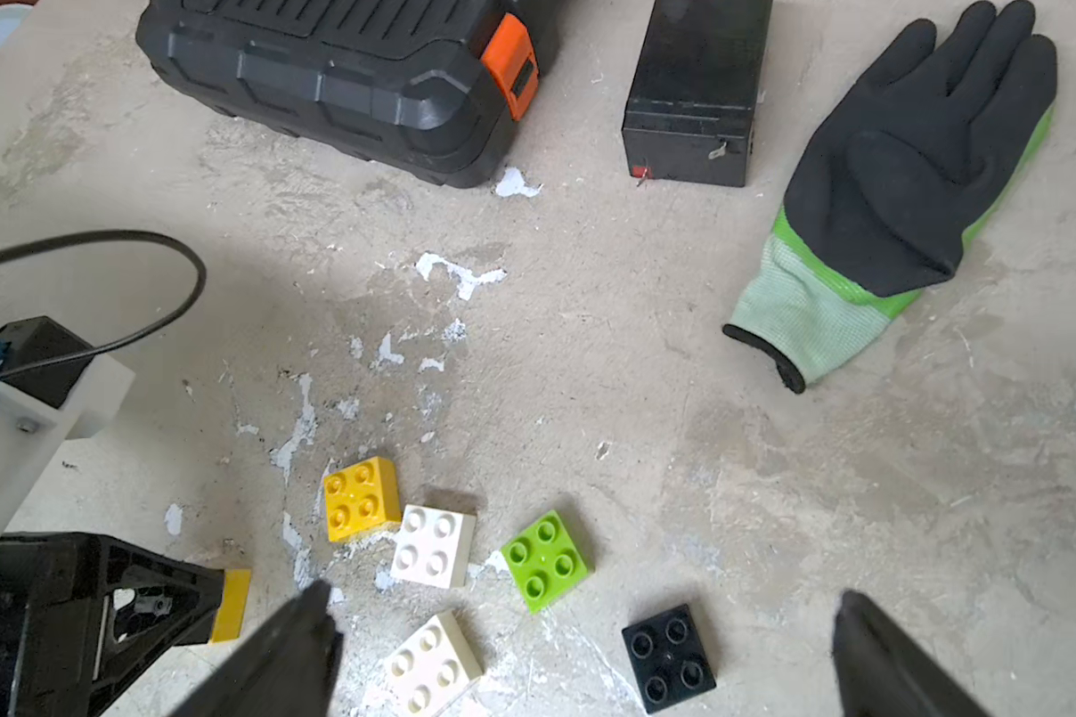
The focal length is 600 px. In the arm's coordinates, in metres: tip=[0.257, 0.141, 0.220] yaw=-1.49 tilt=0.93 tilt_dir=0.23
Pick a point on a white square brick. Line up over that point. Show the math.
White square brick: pixel (431, 544)
Going straight down, the gripper lands at: (664, 611)
Gap right in the picture ~ -0.111 m
Gap up in the picture ~ 0.026 m
Picture right, in the arm's axes = (cos(yaw), sin(yaw)) = (cos(-1.49), sin(-1.49)) = (0.081, -0.997)
Picture up, in the arm's axes = (-sin(yaw), cos(yaw)) = (0.997, 0.081)
Move = gap right * picture right + gap up * picture up = -0.111 * (0.081, -0.997) + 0.026 * (0.997, 0.081) = (0.017, 0.113) m
New position = tip + move = (0.257, 0.141) + (0.017, 0.113) = (0.274, 0.254) m
Distance to move = sqrt(0.017**2 + 0.113**2) = 0.114 m
Lined up already (within 0.02 m)? 0.114 >= 0.02, so no
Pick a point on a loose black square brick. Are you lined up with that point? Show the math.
Loose black square brick: pixel (670, 656)
Going straight down, the gripper lands at: (664, 611)
Gap right in the picture ~ 0.002 m
Gap up in the picture ~ -0.016 m
Picture right, in the arm's axes = (cos(yaw), sin(yaw)) = (cos(-1.49), sin(-1.49)) = (0.081, -0.997)
Picture up, in the arm's axes = (-sin(yaw), cos(yaw)) = (0.997, 0.081)
Move = gap right * picture right + gap up * picture up = 0.002 * (0.081, -0.997) + (-0.016) * (0.997, 0.081) = (-0.016, -0.003) m
New position = tip + move = (0.257, 0.141) + (-0.016, -0.003) = (0.241, 0.138) m
Distance to move = sqrt((-0.016)**2 + (-0.003)**2) = 0.016 m
Lined up (within 0.02 m)? 0.016 < 0.02, so yes
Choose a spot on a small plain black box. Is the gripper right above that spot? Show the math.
Small plain black box: pixel (700, 88)
Going straight down, the gripper lands at: (664, 611)
Gap right in the picture ~ 0.037 m
Gap up in the picture ~ 0.239 m
Picture right, in the arm's axes = (cos(yaw), sin(yaw)) = (cos(-1.49), sin(-1.49)) = (0.081, -0.997)
Picture up, in the arm's axes = (-sin(yaw), cos(yaw)) = (0.997, 0.081)
Move = gap right * picture right + gap up * picture up = 0.037 * (0.081, -0.997) + 0.239 * (0.997, 0.081) = (0.241, -0.018) m
New position = tip + move = (0.257, 0.141) + (0.241, -0.018) = (0.498, 0.123) m
Distance to move = sqrt(0.241**2 + (-0.018)**2) = 0.242 m
Lined up (within 0.02 m)? 0.242 >= 0.02, so no
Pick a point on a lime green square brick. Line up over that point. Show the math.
Lime green square brick: pixel (547, 559)
Going straight down, the gripper lands at: (664, 611)
Gap right in the picture ~ -0.053 m
Gap up in the picture ~ 0.019 m
Picture right, in the arm's axes = (cos(yaw), sin(yaw)) = (cos(-1.49), sin(-1.49)) = (0.081, -0.997)
Picture up, in the arm's axes = (-sin(yaw), cos(yaw)) = (0.997, 0.081)
Move = gap right * picture right + gap up * picture up = -0.053 * (0.081, -0.997) + 0.019 * (0.997, 0.081) = (0.015, 0.054) m
New position = tip + move = (0.257, 0.141) + (0.015, 0.054) = (0.272, 0.195) m
Distance to move = sqrt(0.015**2 + 0.054**2) = 0.056 m
Lined up already (within 0.02 m)? 0.056 >= 0.02, so no
